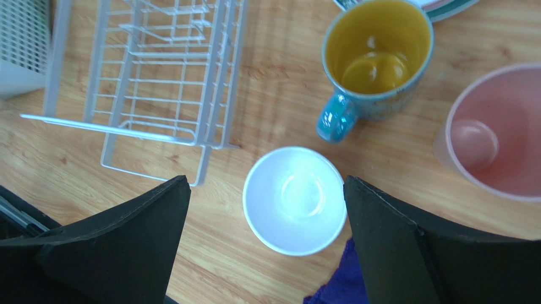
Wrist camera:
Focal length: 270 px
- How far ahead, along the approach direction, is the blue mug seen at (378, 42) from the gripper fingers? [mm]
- Approximately 192 mm.
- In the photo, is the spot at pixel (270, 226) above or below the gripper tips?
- The spot at pixel (270, 226) appears below the gripper tips in the photo.
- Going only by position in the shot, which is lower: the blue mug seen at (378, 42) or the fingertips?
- In the shot, the fingertips appear lower than the blue mug seen at (378, 42).
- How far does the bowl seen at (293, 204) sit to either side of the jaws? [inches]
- Estimate: 1.3 in right.
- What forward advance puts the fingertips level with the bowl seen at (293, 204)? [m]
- About 0.085 m, forward only.
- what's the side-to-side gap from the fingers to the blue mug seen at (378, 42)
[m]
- It's 0.119 m right.
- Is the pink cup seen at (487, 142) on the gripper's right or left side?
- For the pink cup seen at (487, 142), it's right.
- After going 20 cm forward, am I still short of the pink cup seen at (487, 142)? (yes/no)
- no
